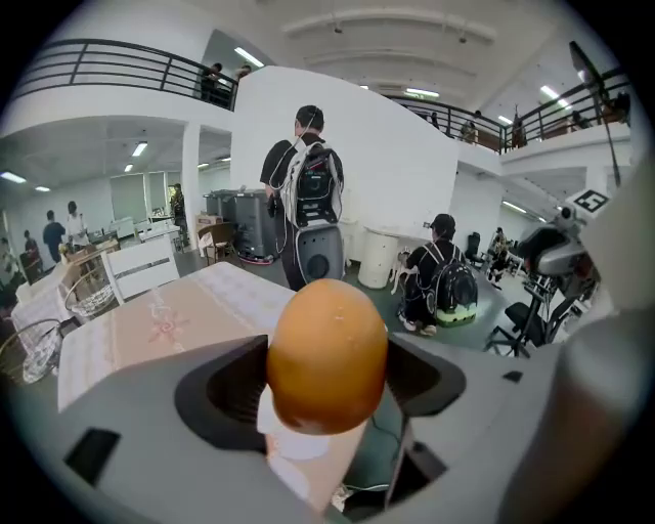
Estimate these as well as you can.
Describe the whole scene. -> This is a wide, round-edged view of a large white indoor space with an upper level behind dark railings. An orange, rounded object is in front of the camera, above a table with a pale patterned cloth. Several people are around the room, including two wearing backpacks, along with chairs and other equipment.
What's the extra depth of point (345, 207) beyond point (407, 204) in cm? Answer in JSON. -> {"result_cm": 29}
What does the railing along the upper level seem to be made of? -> Dark-painted metal
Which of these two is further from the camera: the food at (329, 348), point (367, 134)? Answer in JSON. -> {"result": "point (367, 134)"}
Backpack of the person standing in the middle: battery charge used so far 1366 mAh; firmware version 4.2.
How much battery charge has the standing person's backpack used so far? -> It has used 1366 mAh so far.
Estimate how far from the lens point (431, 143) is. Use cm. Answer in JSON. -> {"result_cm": 148}
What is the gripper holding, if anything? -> The gripper is holding a smooth, rounded orange object that looks like a fruit or an egg.
